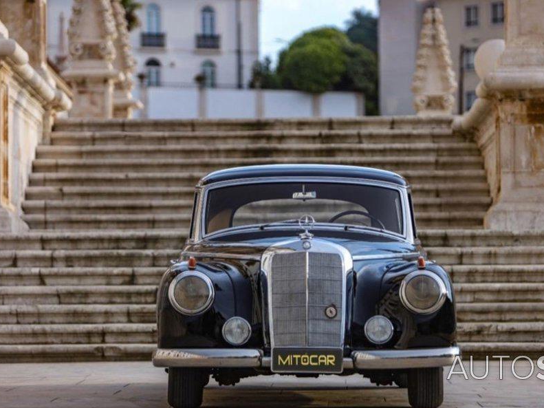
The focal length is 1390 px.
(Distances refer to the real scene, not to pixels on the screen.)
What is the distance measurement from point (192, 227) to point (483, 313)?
4181 millimetres

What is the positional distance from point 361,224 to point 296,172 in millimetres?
561

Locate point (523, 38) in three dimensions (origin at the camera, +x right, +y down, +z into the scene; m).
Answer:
(2.87, -1.88, 15.84)

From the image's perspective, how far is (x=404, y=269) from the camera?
829 cm

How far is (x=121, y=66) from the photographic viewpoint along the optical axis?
1123 inches

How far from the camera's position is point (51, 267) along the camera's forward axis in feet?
45.0

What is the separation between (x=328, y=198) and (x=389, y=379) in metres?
1.40

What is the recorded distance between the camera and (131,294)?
12999mm

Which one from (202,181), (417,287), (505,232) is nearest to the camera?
(417,287)

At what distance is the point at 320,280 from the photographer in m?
8.11

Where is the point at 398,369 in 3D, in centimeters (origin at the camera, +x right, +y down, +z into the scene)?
(73, 95, 802)

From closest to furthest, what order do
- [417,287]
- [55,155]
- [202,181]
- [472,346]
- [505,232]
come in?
[417,287], [202,181], [472,346], [505,232], [55,155]

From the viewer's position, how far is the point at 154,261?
13615mm

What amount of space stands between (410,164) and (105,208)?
3780 mm

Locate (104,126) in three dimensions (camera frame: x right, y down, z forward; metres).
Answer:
(-2.25, -1.03, 18.71)

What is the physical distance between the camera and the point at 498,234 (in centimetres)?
1423

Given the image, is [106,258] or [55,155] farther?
[55,155]

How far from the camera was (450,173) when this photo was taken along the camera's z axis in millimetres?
16869

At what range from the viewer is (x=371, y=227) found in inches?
364

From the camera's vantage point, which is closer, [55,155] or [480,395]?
[480,395]

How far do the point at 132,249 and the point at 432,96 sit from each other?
14.0 metres

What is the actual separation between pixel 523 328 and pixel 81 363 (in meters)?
3.89

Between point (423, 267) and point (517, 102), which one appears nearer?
point (423, 267)
